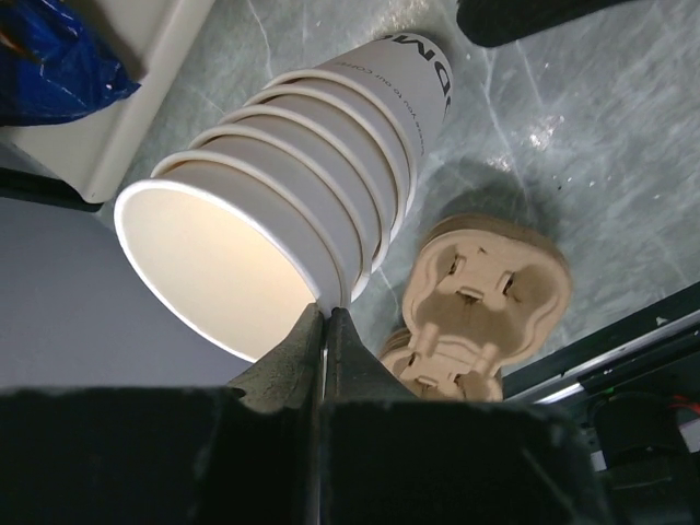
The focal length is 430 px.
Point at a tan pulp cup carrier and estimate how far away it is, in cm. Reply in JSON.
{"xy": [487, 295], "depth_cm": 34.3}
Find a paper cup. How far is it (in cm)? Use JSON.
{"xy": [226, 254], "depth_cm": 18.2}
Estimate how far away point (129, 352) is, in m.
0.416
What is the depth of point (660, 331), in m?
0.356
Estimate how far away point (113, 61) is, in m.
0.291
